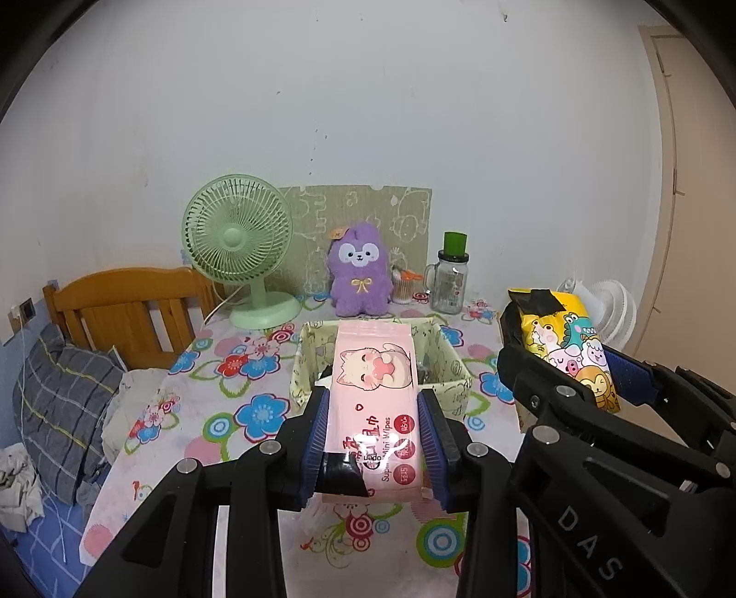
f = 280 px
- Between the green lid and the white fan, which has the larger pixel column number, counting from the image's left edge: the green lid or the white fan?
[a] the white fan
[b] the green lid
- a
- If the robot shifts sideways to the camera's left, does it go away from or toward the yellow cartoon tissue pack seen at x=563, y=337?
[a] toward
[b] away from
- b
- From the camera's view, does putting your hand on the right side of the white fan and pushing move the white fan toward the purple plush bunny?
[a] no
[b] yes
- b
- Stitching this image onto the left end of a panorama, would the wooden headboard seen at x=129, y=285 sit nearer the stitch line than the far edge?
[a] no
[b] yes
- a
- Going straight to the yellow cartoon tissue pack from the purple plush bunny, does the wrist move toward the image's right or left side?
[a] left
[b] right
- b
- Would a depth camera at this viewpoint give the yellow cartoon tissue pack a lesser depth reading than the white fan?
[a] no
[b] yes
- b
